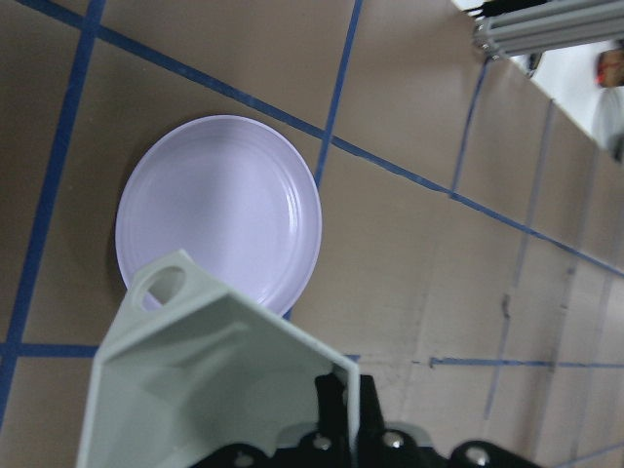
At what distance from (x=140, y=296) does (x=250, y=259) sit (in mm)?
229

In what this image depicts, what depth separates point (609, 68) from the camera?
1024 mm

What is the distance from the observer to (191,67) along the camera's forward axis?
37.5cm

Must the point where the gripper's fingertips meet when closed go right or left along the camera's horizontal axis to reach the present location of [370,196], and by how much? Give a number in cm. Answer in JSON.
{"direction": "right", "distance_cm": 5.1}

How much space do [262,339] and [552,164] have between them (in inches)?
30.77

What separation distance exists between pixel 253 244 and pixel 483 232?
41.7 cm

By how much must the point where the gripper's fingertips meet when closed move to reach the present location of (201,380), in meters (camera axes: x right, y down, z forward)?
(-0.062, 0.006, 0.037)

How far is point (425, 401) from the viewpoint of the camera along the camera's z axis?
661 millimetres

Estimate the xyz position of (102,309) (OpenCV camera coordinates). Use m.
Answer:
(-0.169, 0.061, 0.358)

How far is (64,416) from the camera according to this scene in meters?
0.351

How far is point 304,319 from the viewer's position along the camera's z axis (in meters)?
0.492

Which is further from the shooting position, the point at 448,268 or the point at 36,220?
the point at 448,268

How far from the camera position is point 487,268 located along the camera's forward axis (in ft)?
2.373

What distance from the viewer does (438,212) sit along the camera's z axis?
0.619 metres

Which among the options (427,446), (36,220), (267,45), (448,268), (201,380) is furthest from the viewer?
(448,268)

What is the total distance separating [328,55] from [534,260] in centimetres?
58.0

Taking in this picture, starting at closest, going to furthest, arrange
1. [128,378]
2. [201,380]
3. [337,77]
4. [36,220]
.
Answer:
[128,378] → [201,380] → [36,220] → [337,77]

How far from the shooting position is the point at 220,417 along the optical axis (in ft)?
0.667

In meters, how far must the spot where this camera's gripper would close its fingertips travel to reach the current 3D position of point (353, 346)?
0.397

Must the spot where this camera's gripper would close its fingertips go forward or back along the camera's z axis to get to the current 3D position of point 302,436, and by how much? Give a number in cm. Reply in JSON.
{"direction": "back", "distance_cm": 4.4}

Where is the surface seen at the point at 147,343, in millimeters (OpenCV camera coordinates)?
(-69, 45, 185)

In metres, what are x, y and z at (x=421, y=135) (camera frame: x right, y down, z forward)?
(0.135, -0.125, 0.576)

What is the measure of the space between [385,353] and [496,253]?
279 mm

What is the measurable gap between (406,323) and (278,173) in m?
0.297

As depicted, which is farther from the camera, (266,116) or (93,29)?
(266,116)

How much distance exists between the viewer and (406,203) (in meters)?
0.575

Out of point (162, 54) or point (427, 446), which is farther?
point (162, 54)
